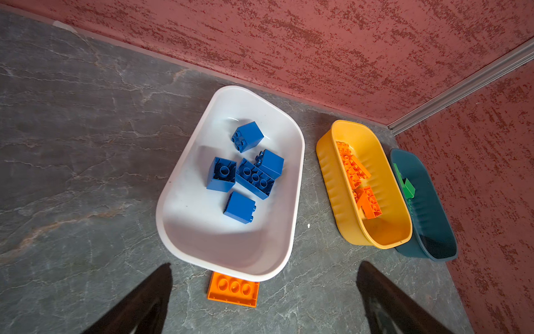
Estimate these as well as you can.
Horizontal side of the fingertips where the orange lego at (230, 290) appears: left
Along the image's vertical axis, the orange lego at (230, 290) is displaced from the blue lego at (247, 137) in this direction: down.
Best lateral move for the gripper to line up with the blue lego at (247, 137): left.
